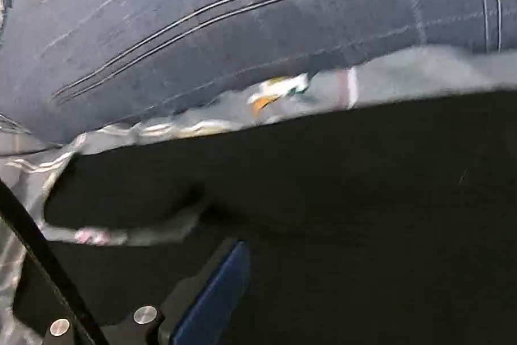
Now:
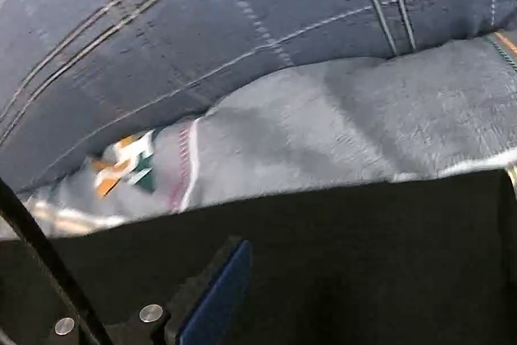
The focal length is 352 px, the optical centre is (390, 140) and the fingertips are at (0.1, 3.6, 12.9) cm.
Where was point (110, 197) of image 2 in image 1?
[266, 109]
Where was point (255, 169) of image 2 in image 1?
[409, 90]
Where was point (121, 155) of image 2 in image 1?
[267, 90]
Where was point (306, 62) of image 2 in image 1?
[434, 43]
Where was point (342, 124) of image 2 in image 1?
[467, 71]
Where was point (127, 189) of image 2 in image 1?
[288, 101]
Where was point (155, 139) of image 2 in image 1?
[311, 78]
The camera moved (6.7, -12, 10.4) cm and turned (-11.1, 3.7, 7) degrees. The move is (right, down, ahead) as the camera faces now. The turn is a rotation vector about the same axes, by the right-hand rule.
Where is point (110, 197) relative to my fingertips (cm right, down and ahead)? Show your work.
Same point in image 1: (266, 109)
Lens distortion: too large to triangulate
Depth ≈ 19.7 cm
Right of the camera ≈ -20.7 cm
Down from the camera ≈ 4.2 cm
From the fingertips = (right, down, depth) - fingertips = (-20.7, 4.2, 19.7) - (0.1, 3.6, 12.9) = (-20.8, 0.6, 6.8) cm
Would closing now pinch that exact spot? no
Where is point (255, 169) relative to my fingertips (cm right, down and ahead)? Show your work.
Same point in image 1: (409, 90)
Lens distortion: small
Without the rotation = (409, 90) rotated by (11.1, -3.7, -7) degrees = (376, 17)
Parallax in y = 17 - 169 = -152 px
Pixels from centre = 17 - 140 = -123 px
Depth = (focal length * move down - pixels from centre * move ahead) / parallax = (352 * (-12) - (-123) * 10.4) / (-152) = (-4224 - (-1279.2)) / (-152) = -2944.8 / (-152) = 19.4 cm
Right of the camera ≈ -7.8 cm
Down from the camera ≈ 1.6 cm
From the fingertips = (right, down, depth) - fingertips = (-7.8, 1.6, 19.4) - (0.1, 3.6, 12.9) = (-7.9, -2.0, 6.5) cm
Would closing now pinch that exact spot? no
